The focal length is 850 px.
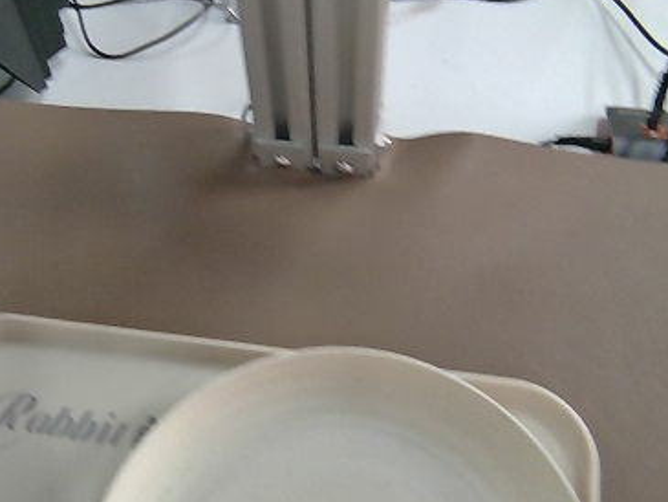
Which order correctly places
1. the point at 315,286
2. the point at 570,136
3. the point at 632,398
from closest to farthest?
the point at 632,398 → the point at 315,286 → the point at 570,136

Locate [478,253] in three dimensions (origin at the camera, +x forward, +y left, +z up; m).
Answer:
(0.442, -0.073, -0.001)

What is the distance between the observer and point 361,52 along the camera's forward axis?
376 millimetres

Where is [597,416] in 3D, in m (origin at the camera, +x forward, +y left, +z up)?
(0.396, -0.117, -0.074)

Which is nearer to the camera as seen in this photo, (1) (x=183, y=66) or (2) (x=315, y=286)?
(2) (x=315, y=286)

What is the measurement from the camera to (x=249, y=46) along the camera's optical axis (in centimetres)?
39.3

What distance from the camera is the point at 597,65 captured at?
653mm

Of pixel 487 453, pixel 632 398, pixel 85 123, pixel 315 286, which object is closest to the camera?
pixel 487 453

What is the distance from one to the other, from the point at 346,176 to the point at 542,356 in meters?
0.14

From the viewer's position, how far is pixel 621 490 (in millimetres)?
375

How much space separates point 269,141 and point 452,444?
185 mm

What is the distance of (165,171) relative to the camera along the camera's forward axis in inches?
18.79

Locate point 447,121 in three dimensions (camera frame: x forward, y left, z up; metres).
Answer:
(0.628, -0.082, 0.094)

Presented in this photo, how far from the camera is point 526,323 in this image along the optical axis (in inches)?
16.59

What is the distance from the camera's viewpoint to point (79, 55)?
674mm

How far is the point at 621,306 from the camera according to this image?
0.43 meters

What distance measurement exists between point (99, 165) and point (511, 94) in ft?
1.04

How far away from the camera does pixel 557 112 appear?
0.63m

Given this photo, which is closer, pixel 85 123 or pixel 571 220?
pixel 571 220

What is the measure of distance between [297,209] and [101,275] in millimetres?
111

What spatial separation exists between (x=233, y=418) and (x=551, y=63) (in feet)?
1.34

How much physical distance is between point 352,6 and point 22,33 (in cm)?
26.6

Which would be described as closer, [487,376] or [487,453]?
[487,453]
